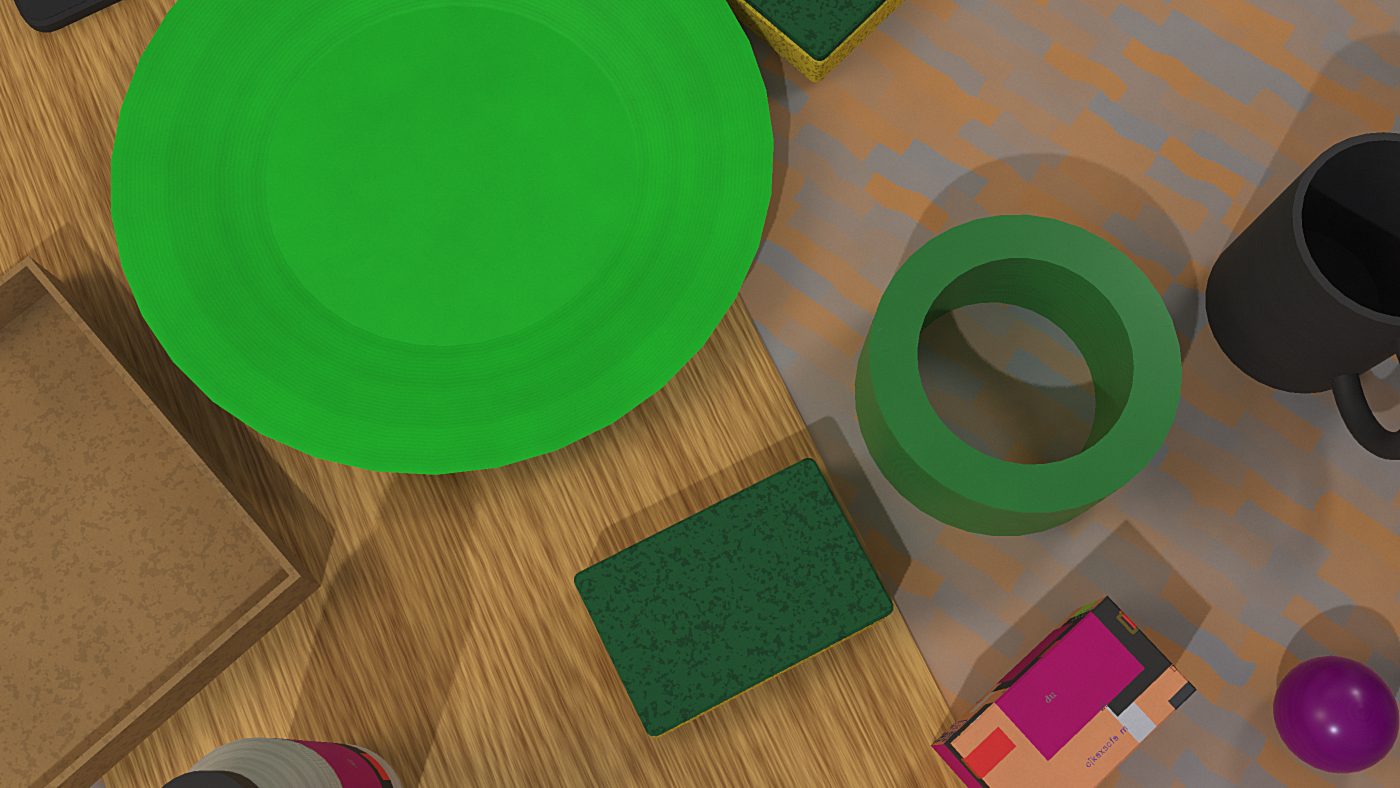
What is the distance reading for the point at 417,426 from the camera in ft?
1.65

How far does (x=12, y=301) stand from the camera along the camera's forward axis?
0.52 m

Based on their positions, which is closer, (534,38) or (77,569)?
(77,569)

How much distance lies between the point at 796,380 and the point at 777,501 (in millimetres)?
60

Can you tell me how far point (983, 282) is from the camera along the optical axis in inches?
20.01

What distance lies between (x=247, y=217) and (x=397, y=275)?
65mm

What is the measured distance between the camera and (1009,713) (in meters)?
0.45

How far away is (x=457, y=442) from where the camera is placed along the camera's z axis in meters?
0.50

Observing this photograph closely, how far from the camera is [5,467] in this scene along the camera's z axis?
0.51 m

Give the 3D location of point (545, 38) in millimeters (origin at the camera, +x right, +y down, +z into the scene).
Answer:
(-64, -146, 558)

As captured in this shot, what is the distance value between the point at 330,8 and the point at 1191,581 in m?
0.41

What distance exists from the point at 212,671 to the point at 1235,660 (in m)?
0.37

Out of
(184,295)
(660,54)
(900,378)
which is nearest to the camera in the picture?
(900,378)

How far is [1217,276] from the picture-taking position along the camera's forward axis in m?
0.52

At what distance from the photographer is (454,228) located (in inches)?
21.10

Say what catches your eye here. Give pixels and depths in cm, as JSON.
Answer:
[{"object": "box", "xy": [1068, 707], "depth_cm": 44.9}, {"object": "sponge", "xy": [732, 597], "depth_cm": 47.5}]

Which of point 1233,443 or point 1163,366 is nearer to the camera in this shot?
point 1163,366

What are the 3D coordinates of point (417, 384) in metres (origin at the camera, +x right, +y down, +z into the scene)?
(-0.107, -0.004, 0.513)
